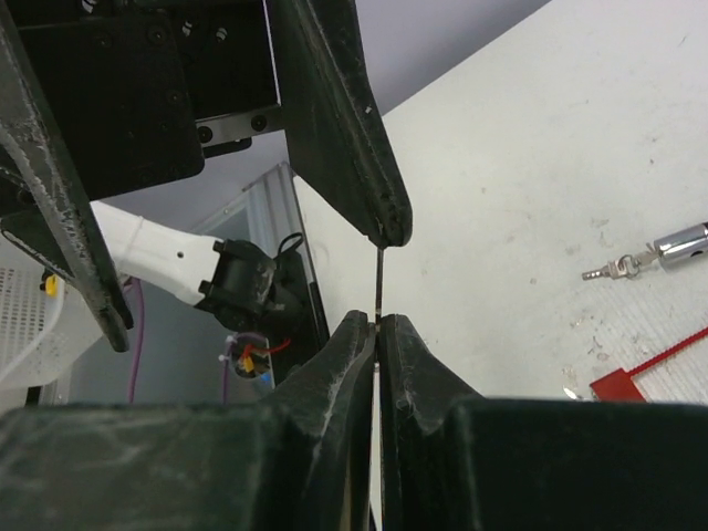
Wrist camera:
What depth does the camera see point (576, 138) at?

About 520 millimetres from the camera.

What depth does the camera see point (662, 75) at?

About 494 millimetres from the camera.

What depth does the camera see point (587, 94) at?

About 537 millimetres from the camera.

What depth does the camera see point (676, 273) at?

About 403 millimetres from the camera.

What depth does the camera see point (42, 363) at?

About 797 millimetres from the camera.

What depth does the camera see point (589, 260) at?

About 452 millimetres from the camera.

